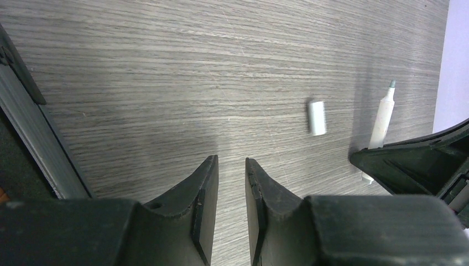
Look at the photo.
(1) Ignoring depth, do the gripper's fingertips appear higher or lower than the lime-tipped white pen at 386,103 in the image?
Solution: lower
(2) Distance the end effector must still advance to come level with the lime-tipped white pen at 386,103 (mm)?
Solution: 84 mm
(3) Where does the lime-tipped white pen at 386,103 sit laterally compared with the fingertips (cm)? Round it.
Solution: 15 cm right
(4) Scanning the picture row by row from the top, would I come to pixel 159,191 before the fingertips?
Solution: no
